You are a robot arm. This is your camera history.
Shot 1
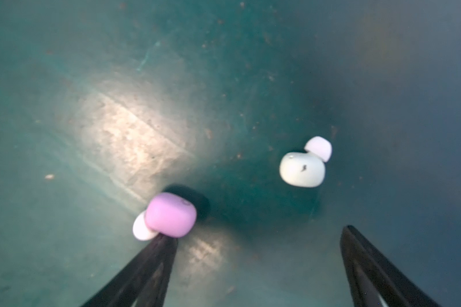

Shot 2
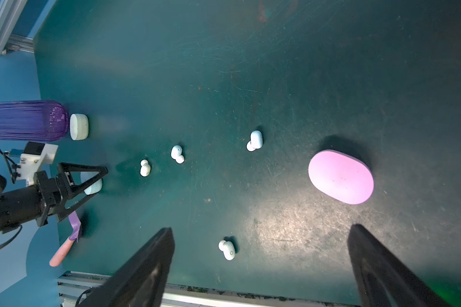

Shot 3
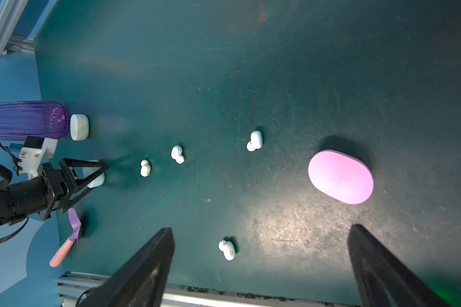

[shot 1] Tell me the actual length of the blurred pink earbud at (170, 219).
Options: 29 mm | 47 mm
29 mm
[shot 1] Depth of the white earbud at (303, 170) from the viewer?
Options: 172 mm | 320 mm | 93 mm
93 mm
